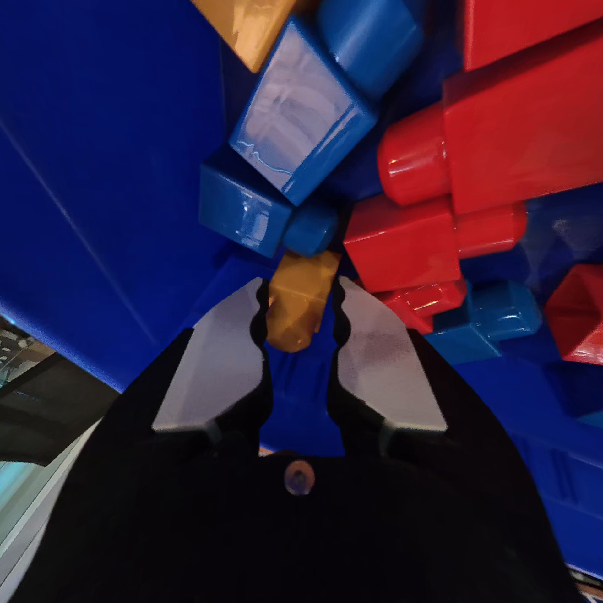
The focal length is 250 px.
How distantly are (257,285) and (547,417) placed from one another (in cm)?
19.0

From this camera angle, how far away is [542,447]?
5.71 inches

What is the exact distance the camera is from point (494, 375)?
0.16m

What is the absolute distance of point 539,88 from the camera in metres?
0.06

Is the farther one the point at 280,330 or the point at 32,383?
the point at 32,383

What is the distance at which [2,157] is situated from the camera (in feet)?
0.17

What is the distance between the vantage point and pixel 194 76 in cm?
8.5

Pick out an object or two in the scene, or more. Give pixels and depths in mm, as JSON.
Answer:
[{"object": "yellow block", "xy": [298, 300], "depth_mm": 123}, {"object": "blue bin", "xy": [98, 163], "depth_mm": 68}]

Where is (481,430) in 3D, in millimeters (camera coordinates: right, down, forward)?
(44, 31, 61)

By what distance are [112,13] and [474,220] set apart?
114 mm

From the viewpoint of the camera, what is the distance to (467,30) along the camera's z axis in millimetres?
52

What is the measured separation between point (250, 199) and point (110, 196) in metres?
0.04

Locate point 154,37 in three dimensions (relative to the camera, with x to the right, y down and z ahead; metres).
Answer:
(-0.040, -0.071, 0.068)

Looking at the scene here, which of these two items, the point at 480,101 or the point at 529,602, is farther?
the point at 480,101

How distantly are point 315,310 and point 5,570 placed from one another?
529.6 centimetres

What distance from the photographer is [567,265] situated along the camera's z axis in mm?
113

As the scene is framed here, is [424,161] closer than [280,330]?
Yes

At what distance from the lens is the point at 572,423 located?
0.15 m
